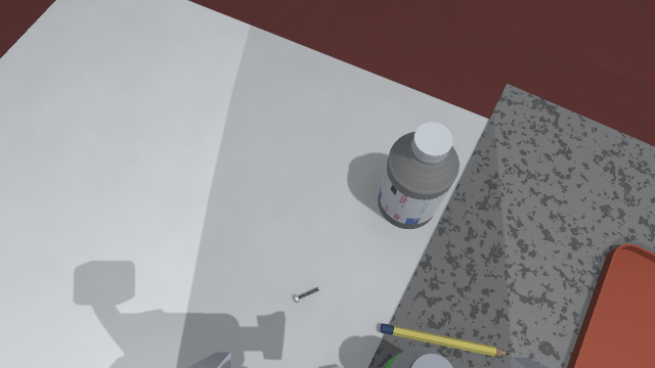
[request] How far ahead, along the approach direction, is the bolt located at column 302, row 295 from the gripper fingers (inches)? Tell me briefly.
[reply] 10.6 inches from the fingertips.
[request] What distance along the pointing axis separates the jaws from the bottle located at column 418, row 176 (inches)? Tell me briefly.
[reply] Looks like 9.3 inches.
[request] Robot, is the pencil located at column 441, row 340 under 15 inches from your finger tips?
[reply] Yes
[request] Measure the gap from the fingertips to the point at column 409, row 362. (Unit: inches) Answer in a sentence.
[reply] The gap is 7.2 inches.
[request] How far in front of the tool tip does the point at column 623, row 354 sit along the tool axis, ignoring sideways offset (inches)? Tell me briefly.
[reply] About 9.7 inches.
